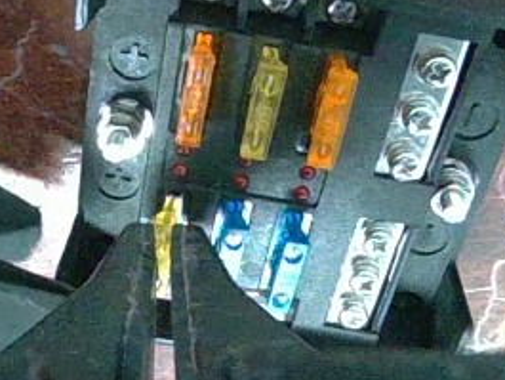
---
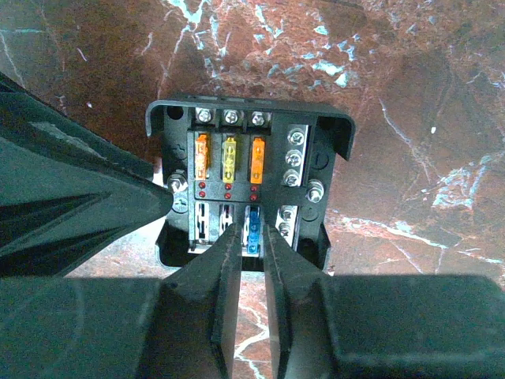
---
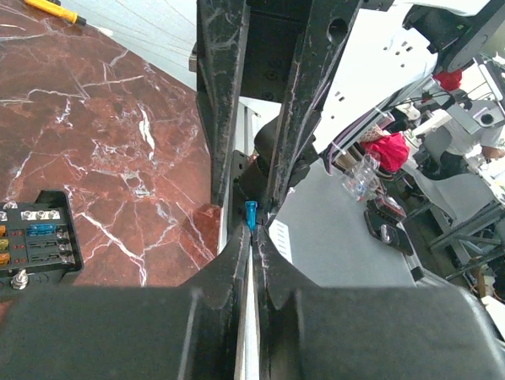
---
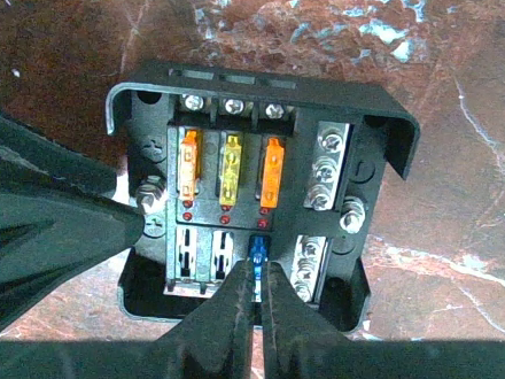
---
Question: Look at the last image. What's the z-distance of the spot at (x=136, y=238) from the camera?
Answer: 0.147 m

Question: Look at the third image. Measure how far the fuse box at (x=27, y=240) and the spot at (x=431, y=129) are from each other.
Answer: 1.398 m

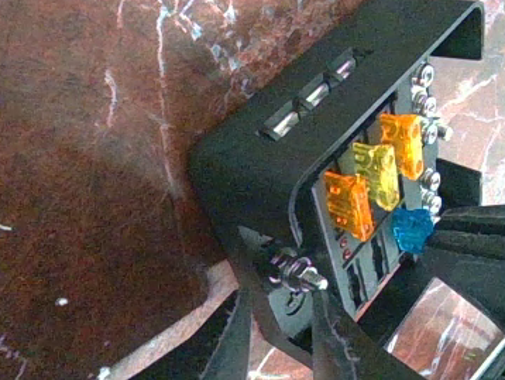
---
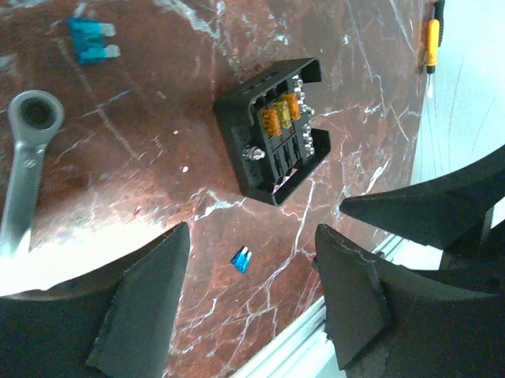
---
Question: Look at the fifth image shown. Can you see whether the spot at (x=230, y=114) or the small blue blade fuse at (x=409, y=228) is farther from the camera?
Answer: The small blue blade fuse at (x=409, y=228)

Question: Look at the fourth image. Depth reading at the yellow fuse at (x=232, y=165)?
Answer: 0.136 m

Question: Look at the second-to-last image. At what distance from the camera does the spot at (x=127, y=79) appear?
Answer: 0.114 m

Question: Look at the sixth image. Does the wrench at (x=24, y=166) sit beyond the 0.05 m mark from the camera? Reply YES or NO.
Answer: YES

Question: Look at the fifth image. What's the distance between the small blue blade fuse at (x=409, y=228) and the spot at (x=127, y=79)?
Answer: 0.094 m

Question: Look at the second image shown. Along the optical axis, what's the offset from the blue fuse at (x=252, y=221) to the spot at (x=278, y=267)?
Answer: -0.065 m

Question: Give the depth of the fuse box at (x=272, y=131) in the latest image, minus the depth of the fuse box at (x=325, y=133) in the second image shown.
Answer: 0.063 m

